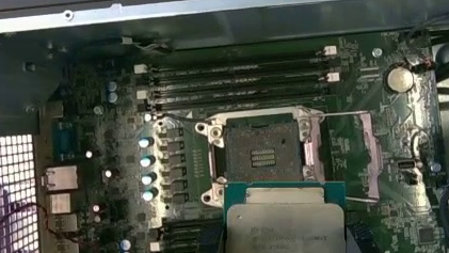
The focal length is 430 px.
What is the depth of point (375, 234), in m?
0.328
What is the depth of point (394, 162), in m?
0.333
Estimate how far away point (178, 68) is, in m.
0.340
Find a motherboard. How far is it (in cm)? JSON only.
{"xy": [150, 129], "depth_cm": 33.8}
